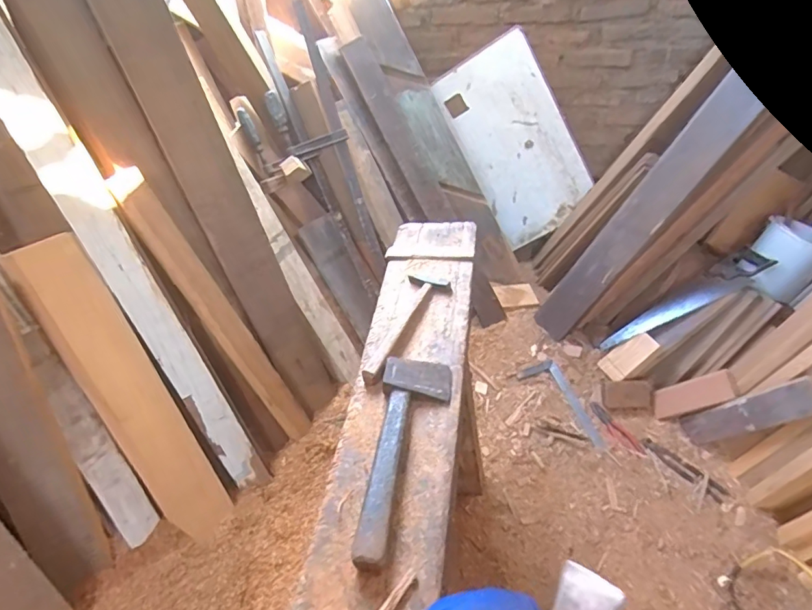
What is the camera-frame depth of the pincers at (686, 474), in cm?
129.7
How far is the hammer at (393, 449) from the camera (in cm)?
72.9
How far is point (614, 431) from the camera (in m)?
1.386
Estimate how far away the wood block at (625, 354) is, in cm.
147.1
